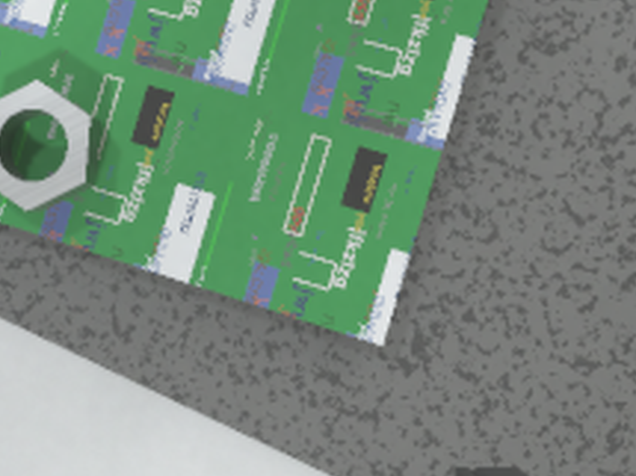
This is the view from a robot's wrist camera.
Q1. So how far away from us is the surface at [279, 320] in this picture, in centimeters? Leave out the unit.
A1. 32.2

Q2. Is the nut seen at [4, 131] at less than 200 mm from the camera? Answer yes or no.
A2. no

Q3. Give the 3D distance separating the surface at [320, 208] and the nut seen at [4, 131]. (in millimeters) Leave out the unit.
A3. 93

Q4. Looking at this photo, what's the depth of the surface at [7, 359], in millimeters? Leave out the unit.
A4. 322

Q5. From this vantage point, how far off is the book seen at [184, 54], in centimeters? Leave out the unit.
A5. 31.0

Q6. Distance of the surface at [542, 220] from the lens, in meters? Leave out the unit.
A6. 0.323

